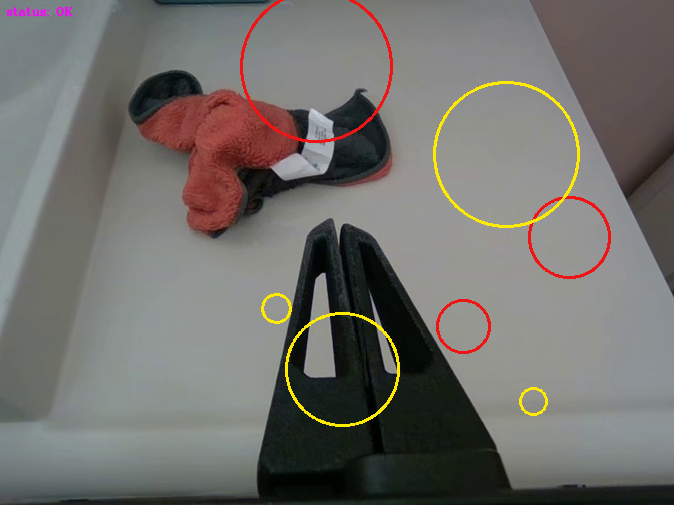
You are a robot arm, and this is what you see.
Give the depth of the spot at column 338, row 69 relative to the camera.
I'd estimate 14.9 in.

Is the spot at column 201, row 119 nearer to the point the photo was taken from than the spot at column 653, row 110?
Yep.

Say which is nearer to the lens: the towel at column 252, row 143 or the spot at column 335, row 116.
Looks like the towel at column 252, row 143.

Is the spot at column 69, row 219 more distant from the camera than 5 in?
Yep.

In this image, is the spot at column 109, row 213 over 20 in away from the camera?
Nope.

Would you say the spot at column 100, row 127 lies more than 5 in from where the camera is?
Yep.

